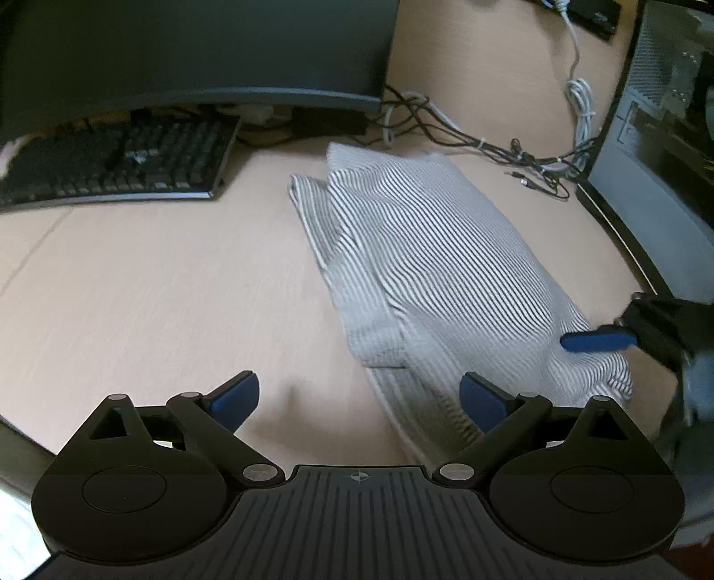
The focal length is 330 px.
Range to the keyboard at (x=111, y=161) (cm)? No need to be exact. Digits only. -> 29
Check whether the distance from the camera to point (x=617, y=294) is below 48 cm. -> Yes.
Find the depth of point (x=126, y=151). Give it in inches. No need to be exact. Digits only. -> 12
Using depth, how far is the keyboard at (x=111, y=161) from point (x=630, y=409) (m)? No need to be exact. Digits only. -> 0.59
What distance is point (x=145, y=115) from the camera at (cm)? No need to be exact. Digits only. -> 33
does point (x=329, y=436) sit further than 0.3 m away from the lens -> No.
